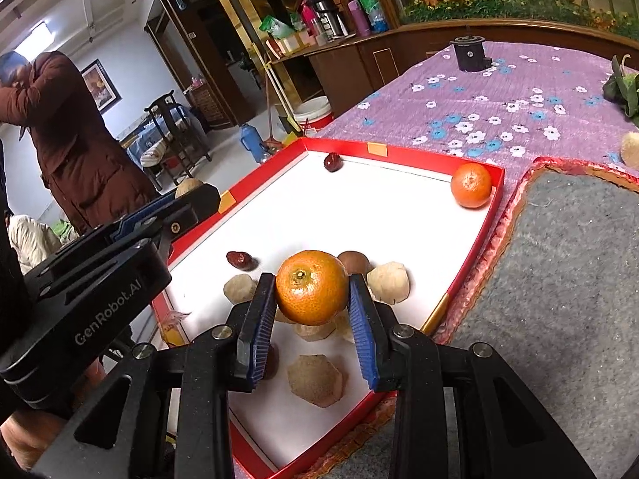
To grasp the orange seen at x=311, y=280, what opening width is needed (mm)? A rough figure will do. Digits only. 30
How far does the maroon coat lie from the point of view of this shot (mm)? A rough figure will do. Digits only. 688
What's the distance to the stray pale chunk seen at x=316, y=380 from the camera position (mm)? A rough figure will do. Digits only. 121
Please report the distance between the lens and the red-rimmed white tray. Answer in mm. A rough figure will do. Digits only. 229
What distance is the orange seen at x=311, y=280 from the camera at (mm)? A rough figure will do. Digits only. 105
